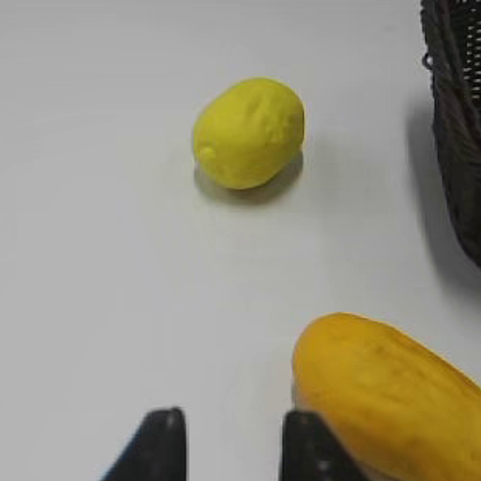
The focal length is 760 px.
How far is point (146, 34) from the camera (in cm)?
59.9
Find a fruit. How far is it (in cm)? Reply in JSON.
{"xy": [407, 415], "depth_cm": 33.8}
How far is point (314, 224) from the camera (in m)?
0.475
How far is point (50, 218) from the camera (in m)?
0.469
